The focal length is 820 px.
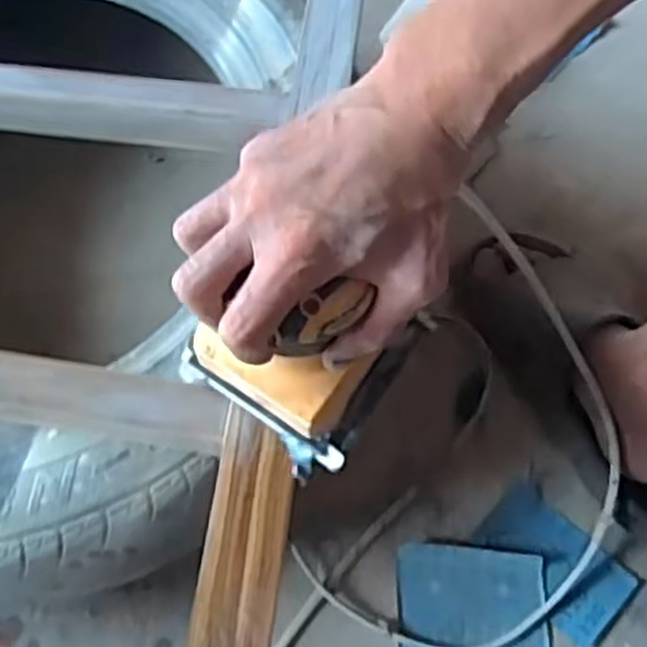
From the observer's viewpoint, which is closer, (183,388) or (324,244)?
(324,244)

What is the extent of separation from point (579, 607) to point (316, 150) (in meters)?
0.468

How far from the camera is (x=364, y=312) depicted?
1.219 ft

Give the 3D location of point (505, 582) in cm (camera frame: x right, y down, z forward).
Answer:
(13.6, 19.3, 67.5)

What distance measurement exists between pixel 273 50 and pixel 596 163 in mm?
365

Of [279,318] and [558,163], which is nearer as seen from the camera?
[279,318]

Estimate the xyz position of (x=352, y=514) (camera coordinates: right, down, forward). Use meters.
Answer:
(0.021, 0.152, 0.700)

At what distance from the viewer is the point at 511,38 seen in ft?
1.048

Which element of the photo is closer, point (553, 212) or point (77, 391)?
point (77, 391)

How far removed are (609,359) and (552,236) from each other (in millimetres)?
171

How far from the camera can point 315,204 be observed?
0.342 meters

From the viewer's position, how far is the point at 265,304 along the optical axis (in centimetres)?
34.4

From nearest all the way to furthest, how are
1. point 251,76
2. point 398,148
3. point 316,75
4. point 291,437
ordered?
point 398,148
point 291,437
point 316,75
point 251,76

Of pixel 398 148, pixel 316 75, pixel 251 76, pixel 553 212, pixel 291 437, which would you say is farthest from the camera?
pixel 553 212

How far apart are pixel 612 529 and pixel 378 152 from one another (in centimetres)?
45.3

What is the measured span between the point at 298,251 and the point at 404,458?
1.322 feet

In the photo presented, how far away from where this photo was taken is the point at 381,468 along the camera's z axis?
27.92 inches

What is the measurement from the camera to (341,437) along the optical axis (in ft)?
1.491

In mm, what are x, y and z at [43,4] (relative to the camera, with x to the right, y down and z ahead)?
(-253, -288, 695)

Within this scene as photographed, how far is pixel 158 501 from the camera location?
0.507 m

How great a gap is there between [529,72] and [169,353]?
11.86 inches

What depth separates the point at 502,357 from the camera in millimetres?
717

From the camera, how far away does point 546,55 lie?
1.055 ft
